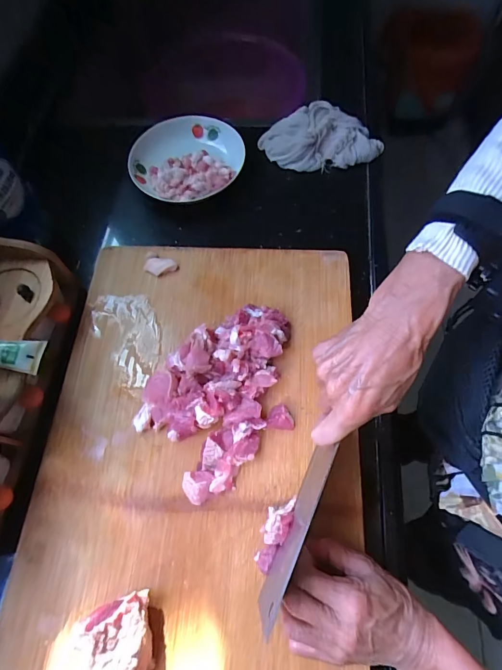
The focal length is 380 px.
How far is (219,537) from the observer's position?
36.0cm

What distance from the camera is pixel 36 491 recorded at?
382 millimetres

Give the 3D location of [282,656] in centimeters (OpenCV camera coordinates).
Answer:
(2.7, 27.2, 31.9)

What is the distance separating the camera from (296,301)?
46.1cm

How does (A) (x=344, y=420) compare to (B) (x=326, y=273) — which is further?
(B) (x=326, y=273)

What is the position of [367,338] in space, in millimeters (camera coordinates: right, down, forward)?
(88, 2, 287)

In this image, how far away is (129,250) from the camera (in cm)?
49.7

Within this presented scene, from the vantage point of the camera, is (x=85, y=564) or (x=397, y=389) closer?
(x=397, y=389)

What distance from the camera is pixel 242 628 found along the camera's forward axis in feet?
1.076

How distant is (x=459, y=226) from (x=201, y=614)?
38.4 centimetres

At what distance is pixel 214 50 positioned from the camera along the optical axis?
860 millimetres

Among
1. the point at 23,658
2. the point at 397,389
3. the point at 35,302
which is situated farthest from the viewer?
the point at 35,302

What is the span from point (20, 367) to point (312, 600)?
336 millimetres

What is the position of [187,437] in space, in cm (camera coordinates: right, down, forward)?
(-6.6, 10.7, 39.3)

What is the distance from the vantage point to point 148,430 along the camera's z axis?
0.402 m

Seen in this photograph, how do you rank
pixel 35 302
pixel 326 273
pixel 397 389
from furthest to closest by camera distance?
1. pixel 326 273
2. pixel 35 302
3. pixel 397 389

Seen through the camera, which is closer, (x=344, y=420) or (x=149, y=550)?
(x=344, y=420)

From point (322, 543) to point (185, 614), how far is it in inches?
5.41

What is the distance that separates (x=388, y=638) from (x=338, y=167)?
559 millimetres

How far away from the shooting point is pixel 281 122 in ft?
1.930

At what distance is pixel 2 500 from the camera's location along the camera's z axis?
1.210 ft

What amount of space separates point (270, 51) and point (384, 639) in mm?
1001

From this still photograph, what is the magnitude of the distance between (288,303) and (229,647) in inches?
13.44
